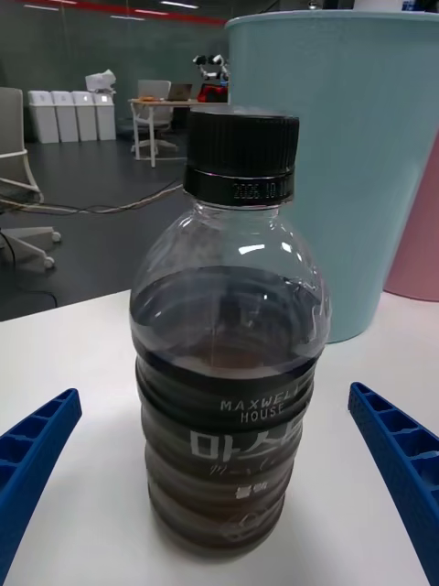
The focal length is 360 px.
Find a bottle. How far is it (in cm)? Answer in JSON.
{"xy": [229, 328], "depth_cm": 9.7}
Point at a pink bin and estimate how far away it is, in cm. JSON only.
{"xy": [415, 267], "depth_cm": 35.5}
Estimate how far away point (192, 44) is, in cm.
575.7
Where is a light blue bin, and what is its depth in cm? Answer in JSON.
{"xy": [368, 106], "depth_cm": 20.3}
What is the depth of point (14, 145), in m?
1.88
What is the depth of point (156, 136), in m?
5.31
